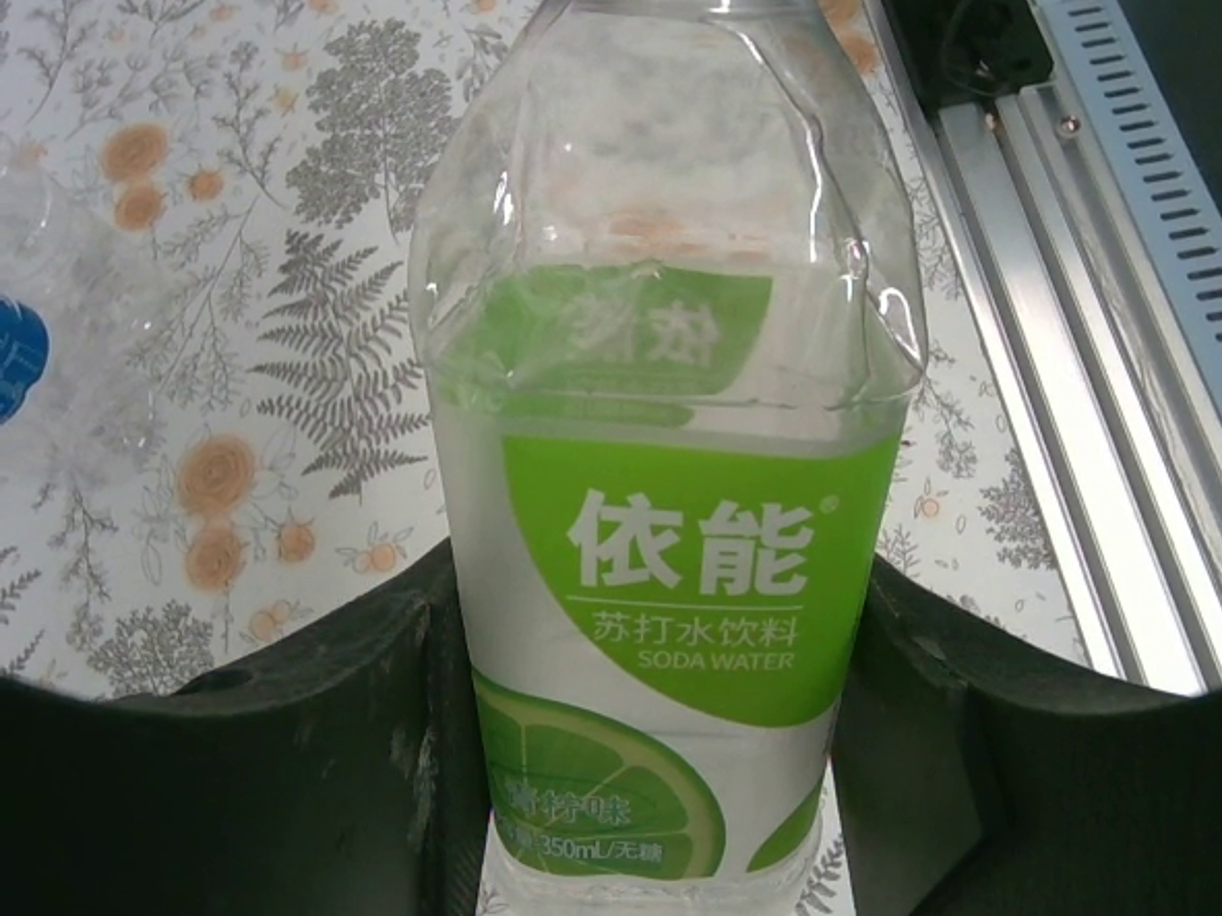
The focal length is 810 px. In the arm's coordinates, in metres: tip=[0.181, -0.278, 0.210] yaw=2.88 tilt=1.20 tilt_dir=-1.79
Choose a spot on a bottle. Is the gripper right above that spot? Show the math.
Bottle: pixel (668, 304)
Where the gripper would land: (660, 531)
Error right in the image ~ 0.009 m
Error up in the image ~ 0.010 m
Image right, in the arm's axes = (cos(yaw), sin(yaw)) = (cos(2.88), sin(2.88)) = (-0.966, 0.259)
Image up, in the arm's axes = (-sin(yaw), cos(yaw)) = (-0.259, -0.966)
Move = error right * image right + error up * image up = 0.009 * (-0.966, 0.259) + 0.010 * (-0.259, -0.966) = (-0.011, -0.007) m
Target = tip + move = (0.181, -0.278) + (-0.011, -0.007) = (0.170, -0.285) m
Length of the move = sqrt((-0.011)**2 + (-0.007)**2) = 0.013 m
Lined up (within 0.02 m)? 0.013 < 0.02, so yes
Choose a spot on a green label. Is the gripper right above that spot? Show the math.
Green label: pixel (710, 567)
Where the gripper would land: (660, 531)
Error right in the image ~ 0.013 m
Error up in the image ~ -0.016 m
Image right, in the arm's axes = (cos(yaw), sin(yaw)) = (cos(2.88), sin(2.88)) = (-0.966, 0.259)
Image up, in the arm's axes = (-sin(yaw), cos(yaw)) = (-0.259, -0.966)
Move = error right * image right + error up * image up = 0.013 * (-0.966, 0.259) + (-0.016) * (-0.259, -0.966) = (-0.008, 0.019) m
Target = tip + move = (0.181, -0.278) + (-0.008, 0.019) = (0.173, -0.259) m
Length of the move = sqrt((-0.008)**2 + 0.019**2) = 0.021 m
Lined up (within 0.02 m)? 0.021 >= 0.02, so no
